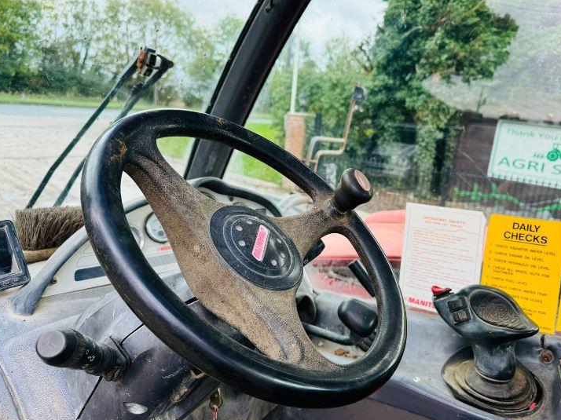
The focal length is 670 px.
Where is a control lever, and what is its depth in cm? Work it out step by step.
Location: (487, 348)
Edge pixels: (467, 286), (507, 412)
Span in the image = √((507 − 467)² + (412 − 286)²) = 132 px
Actual span ≈ 19.3 cm
Depth = focal length × actual span ÷ span in the image = 670 × 19.3 ÷ 132 = 98.0 cm
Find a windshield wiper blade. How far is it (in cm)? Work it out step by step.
Location: (136, 65)
Edge pixels: (27, 208), (158, 54)
Span in the image = √((158 − 27)² + (208 − 54)²) = 202 px
Actual span ≈ 33.6 cm
Depth = focal length × actual span ÷ span in the image = 670 × 33.6 ÷ 202 = 111.4 cm
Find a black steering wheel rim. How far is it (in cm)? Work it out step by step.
Location: (182, 317)
Edge pixels: (90, 152), (371, 392)
Span in the image = √((371 − 90)² + (392 − 152)²) = 370 px
Actual span ≈ 36.2 cm
Depth = focal length × actual span ÷ span in the image = 670 × 36.2 ÷ 370 = 65.6 cm
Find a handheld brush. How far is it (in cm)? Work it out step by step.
Location: (45, 229)
Edge pixels: (20, 242), (81, 212)
Span in the image = √((81 − 20)² + (242 − 212)²) = 68 px
Actual span ≈ 10.7 cm
Depth = focal length × actual span ÷ span in the image = 670 × 10.7 ÷ 68 = 105.4 cm
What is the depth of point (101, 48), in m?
1.047
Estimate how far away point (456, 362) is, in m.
1.044
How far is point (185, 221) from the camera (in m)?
0.750
